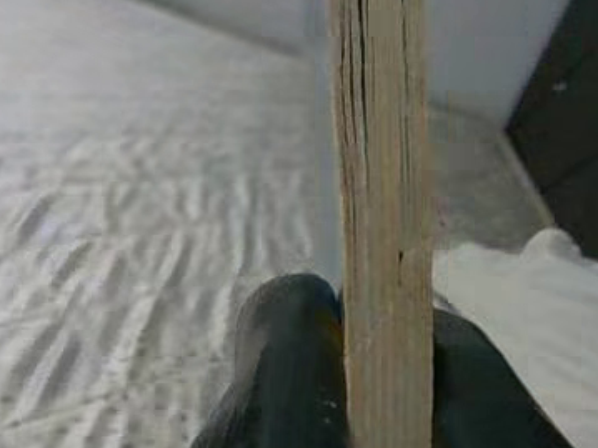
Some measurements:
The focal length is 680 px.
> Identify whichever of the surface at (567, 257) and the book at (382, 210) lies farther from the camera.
the surface at (567, 257)
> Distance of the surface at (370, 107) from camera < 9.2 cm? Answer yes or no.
yes
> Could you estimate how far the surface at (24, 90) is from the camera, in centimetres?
92.4 cm
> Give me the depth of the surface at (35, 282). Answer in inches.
24.5 in
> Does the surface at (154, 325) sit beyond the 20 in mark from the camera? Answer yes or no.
yes
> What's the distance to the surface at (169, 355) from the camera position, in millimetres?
599 mm
